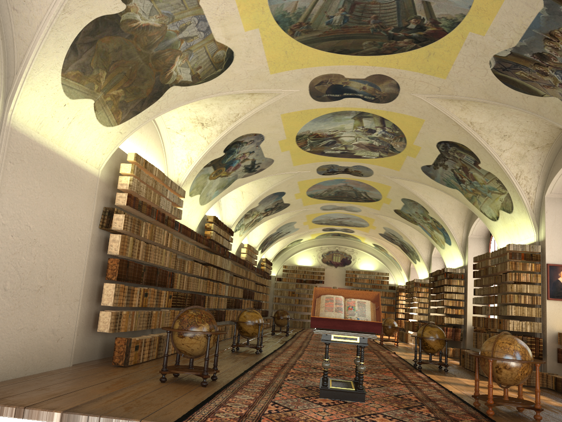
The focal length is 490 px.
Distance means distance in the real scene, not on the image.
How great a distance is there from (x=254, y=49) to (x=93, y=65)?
365cm

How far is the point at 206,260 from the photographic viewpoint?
18.1 metres

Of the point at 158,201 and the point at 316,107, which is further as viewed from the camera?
the point at 316,107

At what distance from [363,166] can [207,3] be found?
12.1 m

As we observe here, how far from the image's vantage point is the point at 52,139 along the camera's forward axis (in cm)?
890

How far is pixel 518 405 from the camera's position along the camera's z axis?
326 inches

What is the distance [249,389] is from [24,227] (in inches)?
191

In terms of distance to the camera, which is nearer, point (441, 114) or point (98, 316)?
point (98, 316)

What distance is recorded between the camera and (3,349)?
311 inches

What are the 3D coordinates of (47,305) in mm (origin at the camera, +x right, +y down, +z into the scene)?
(-4354, 1584, 9073)

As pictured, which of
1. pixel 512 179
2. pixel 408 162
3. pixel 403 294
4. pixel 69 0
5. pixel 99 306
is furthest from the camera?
pixel 403 294

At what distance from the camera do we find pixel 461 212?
2127 centimetres

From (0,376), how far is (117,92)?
5.58 metres

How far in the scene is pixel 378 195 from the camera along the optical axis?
23916 millimetres

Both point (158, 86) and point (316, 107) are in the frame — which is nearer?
point (158, 86)

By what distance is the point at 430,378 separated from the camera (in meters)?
12.6

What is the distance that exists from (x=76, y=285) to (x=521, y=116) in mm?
11373

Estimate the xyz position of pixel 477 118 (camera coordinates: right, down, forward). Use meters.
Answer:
(5.27, -2.74, 13.04)

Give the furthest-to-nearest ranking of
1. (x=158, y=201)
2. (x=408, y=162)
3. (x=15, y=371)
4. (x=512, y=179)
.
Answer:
(x=408, y=162) → (x=512, y=179) → (x=158, y=201) → (x=15, y=371)

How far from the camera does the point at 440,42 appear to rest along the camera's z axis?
10.3m

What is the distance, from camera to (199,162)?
49.7 feet

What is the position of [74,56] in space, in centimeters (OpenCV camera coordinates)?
(-351, -278, 827)

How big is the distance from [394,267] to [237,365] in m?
28.6
